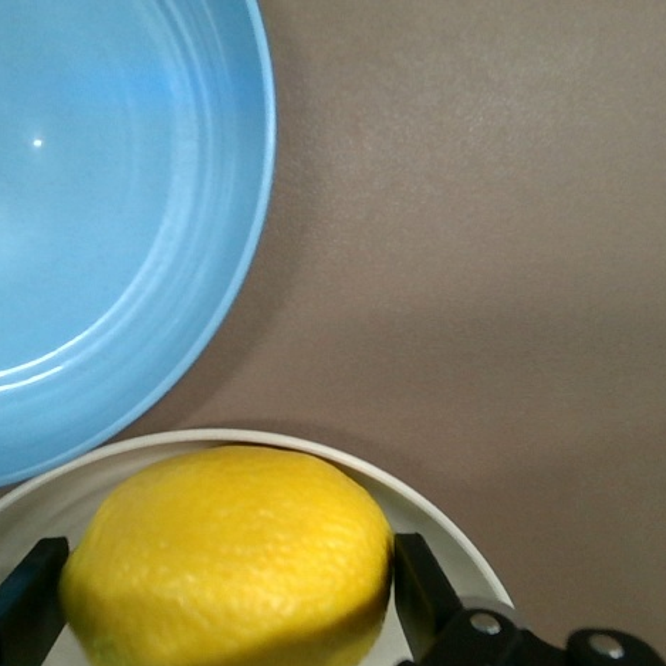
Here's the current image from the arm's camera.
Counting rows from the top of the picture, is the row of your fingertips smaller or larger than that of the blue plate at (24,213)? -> larger
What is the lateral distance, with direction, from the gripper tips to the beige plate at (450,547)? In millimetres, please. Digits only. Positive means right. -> 65
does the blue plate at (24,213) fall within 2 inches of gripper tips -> nope
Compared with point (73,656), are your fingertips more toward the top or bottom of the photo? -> top
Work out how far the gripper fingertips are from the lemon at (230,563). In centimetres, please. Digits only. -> 4.7
